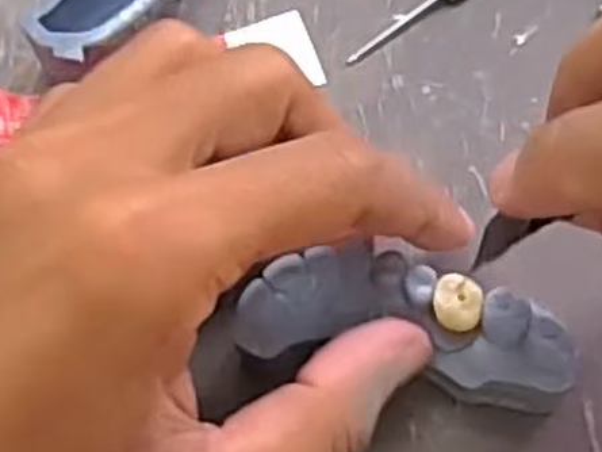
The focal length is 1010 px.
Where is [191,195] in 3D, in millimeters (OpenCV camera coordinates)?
(-17, -5, 164)

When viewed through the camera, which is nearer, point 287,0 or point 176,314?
point 176,314

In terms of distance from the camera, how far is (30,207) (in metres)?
0.17

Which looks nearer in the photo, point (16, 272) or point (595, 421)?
point (16, 272)

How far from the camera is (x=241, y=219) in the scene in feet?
0.55

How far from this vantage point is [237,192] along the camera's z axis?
0.552 feet

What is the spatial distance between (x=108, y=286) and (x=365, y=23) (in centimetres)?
12.4

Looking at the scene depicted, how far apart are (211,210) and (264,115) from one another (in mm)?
36

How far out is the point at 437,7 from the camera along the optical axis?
0.836 ft

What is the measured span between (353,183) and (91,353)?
55 mm

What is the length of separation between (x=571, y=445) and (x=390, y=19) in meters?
0.11

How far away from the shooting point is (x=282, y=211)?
17.3 cm

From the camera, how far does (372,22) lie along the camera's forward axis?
255mm

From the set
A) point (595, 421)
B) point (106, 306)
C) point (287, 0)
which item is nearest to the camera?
point (106, 306)

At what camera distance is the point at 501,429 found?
0.21 meters

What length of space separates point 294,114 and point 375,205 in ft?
0.09

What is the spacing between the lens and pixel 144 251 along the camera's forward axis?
159mm

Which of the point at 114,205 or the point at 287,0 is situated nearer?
the point at 114,205

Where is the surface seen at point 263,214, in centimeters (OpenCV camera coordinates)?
(-0.6, -0.2, 17.0)

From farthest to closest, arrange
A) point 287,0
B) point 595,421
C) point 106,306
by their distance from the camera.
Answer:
point 287,0 > point 595,421 > point 106,306

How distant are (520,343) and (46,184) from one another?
0.10 meters

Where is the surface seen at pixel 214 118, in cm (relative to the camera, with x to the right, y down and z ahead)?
(-1.6, -2.0, 18.8)

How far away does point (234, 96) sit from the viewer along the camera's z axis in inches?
7.51
